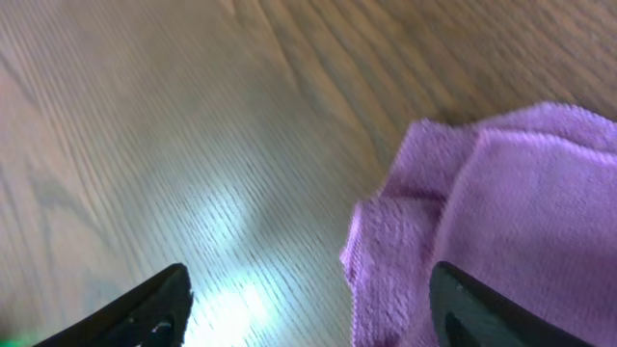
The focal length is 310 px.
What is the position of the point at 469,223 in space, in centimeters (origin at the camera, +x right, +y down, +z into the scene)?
(7.4, 2.3, 14.1)

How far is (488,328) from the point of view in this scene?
0.06 metres

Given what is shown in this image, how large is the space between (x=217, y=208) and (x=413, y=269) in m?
0.13

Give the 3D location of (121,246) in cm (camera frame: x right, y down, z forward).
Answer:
(-13.7, 5.5, 23.1)

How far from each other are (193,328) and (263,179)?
11.1cm

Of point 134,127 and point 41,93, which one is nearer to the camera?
point 134,127

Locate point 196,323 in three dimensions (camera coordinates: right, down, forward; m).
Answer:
(-0.073, 0.100, 0.206)

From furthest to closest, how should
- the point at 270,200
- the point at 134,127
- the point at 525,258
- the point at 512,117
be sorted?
1. the point at 134,127
2. the point at 270,200
3. the point at 512,117
4. the point at 525,258

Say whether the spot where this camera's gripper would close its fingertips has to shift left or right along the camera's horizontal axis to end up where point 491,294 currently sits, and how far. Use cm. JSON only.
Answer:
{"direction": "right", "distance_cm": 4.3}

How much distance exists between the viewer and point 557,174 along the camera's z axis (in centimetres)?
13.4

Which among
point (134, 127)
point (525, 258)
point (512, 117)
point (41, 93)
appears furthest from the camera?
point (41, 93)

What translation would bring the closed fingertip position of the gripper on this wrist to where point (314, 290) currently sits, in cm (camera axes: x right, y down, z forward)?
(0.6, 3.4, 8.8)

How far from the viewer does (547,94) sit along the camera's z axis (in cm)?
15.3

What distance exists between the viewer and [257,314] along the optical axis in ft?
0.63

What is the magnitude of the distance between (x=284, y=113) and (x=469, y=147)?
106 millimetres

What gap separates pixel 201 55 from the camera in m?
0.22

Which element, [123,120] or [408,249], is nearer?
[408,249]

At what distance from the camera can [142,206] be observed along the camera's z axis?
22.7 cm

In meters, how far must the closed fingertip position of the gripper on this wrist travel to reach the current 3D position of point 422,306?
0.07

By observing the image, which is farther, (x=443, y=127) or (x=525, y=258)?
(x=443, y=127)

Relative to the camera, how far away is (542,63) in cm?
15.5

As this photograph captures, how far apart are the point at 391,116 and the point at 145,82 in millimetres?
184

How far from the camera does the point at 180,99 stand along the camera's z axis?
0.732ft

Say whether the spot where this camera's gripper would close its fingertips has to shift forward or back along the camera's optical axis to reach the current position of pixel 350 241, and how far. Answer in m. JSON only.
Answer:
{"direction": "forward", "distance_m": 0.069}

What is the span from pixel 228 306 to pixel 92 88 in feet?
0.67

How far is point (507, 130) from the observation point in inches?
5.77

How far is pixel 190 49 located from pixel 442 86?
0.562ft
